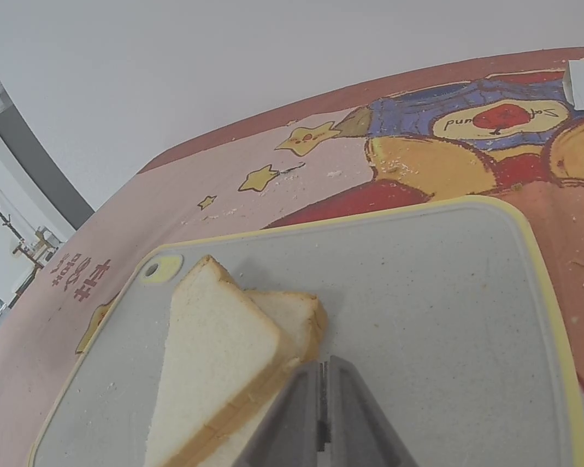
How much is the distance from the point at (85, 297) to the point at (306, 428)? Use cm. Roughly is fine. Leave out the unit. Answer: 28
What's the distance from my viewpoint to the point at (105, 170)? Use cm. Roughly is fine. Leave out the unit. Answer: 88
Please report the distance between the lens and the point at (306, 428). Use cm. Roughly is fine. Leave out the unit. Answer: 6
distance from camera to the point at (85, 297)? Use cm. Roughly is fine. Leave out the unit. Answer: 25
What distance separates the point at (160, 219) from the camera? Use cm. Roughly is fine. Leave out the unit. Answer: 29
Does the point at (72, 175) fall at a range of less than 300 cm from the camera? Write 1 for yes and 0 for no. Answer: 1
